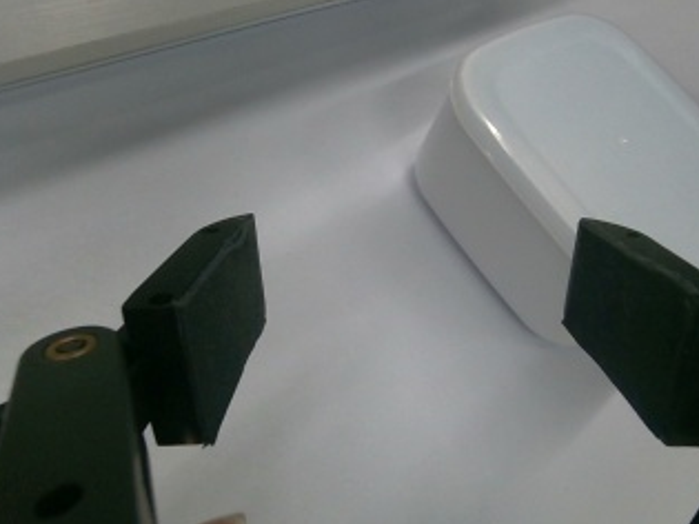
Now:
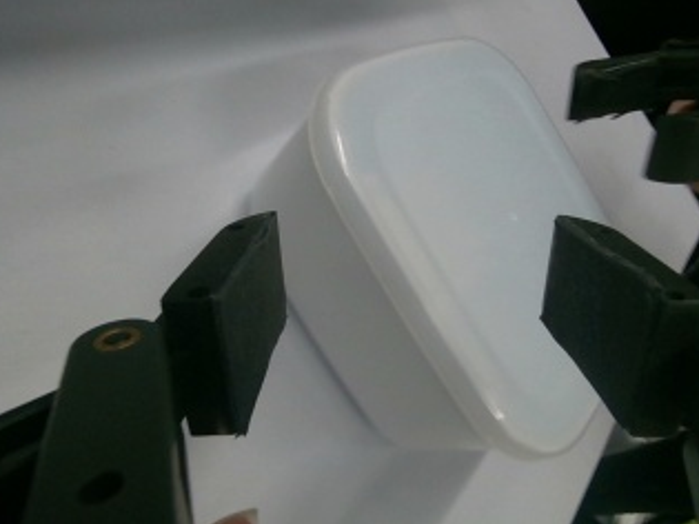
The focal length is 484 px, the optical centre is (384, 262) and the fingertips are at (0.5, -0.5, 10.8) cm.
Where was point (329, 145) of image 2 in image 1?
[468, 102]
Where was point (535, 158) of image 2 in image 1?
[646, 95]
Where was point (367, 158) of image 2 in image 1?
[496, 108]
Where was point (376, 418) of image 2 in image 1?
[522, 314]
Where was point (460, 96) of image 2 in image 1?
[570, 56]
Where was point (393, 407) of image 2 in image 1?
[535, 305]
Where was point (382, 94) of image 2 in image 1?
[503, 63]
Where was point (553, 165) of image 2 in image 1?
[666, 99]
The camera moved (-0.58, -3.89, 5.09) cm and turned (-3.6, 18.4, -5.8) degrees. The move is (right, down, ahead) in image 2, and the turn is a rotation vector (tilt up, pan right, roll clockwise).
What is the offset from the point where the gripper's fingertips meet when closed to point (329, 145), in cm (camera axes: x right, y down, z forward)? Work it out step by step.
Same point in image 1: (468, 102)
Lens distortion: small
Corrected for the turn = (468, 102) rotated by (3.6, -18.4, 5.8) degrees = (329, 71)
Disparity in y = 71 - 145 = -74 px
Pixels from centre = 71 - 262 = -191 px
Depth = (focal length × move down - pixels from centre × move ahead) / disparity = (484 × (-3.89) - (-191) × 5.09) / (-74) = (-1882.76 - (-972.19)) / (-74) = -910.57 / (-74) = 12.3 cm
Right of the camera = (x - centre x) × depth / focal length = (329 - 384) × 12.3 / 484 = -1.4 cm
Down from the camera = (y - centre y) × depth / focal length = (145 - 262) × 12.3 / 484 = -3.0 cm
From the fingertips = (right, down, depth) - fingertips = (-1.4, -3.0, 12.3) - (0.5, -0.5, 10.8) = (-1.9, -2.5, 1.5) cm
Is that point where the fingertips would close? no
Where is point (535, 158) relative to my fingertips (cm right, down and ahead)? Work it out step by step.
Same point in image 1: (646, 95)
Lens distortion: small
Corrected for the turn = (646, 95) rotated by (3.6, -18.4, 5.8) degrees = (488, 99)
Disparity in y = 99 - 158 = -59 px
Pixels from centre = 99 - 262 = -163 px
Depth = (focal length × move down - pixels from centre × move ahead) / disparity = (484 × (-3.89) - (-163) × 5.09) / (-59) = (-1882.76 - (-829.67)) / (-59) = -1053.09 / (-59) = 17.8 cm
Right of the camera = (x - centre x) × depth / focal length = (535 - 384) × 17.8 / 484 = 5.6 cm
Down from the camera = (y - centre y) × depth / focal length = (158 - 262) × 17.8 / 484 = -3.8 cm
From the fingertips = (right, down, depth) - fingertips = (5.6, -3.8, 17.8) - (0.5, -0.5, 10.8) = (5.1, -3.3, 7.0) cm
Is that point where the fingertips would close? no
